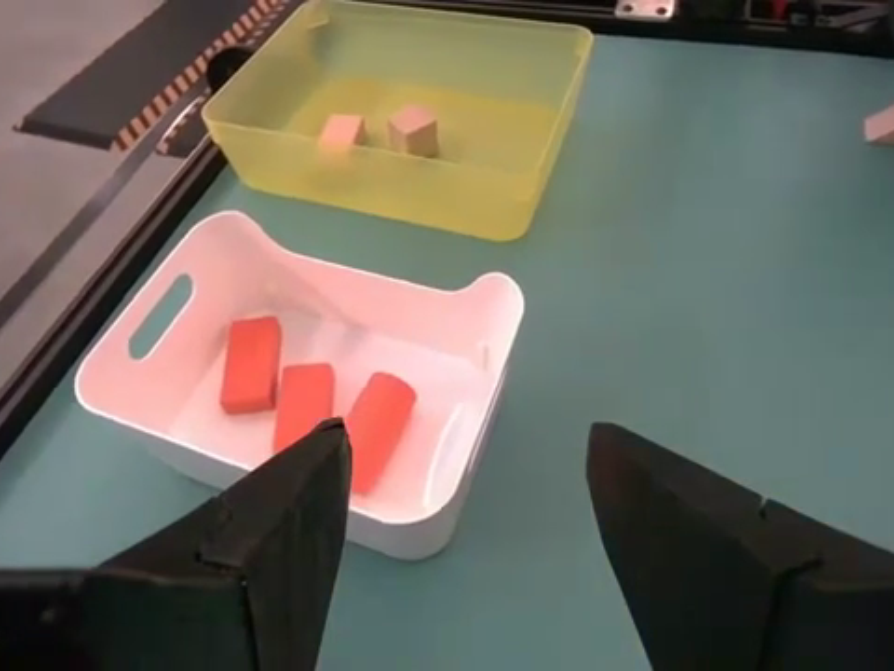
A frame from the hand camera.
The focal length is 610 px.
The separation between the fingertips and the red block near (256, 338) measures 11.3 inches.
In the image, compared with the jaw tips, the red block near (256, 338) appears higher.
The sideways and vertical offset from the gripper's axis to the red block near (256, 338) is 4.4 inches to the left and 2.8 inches down.
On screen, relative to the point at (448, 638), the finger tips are higher.
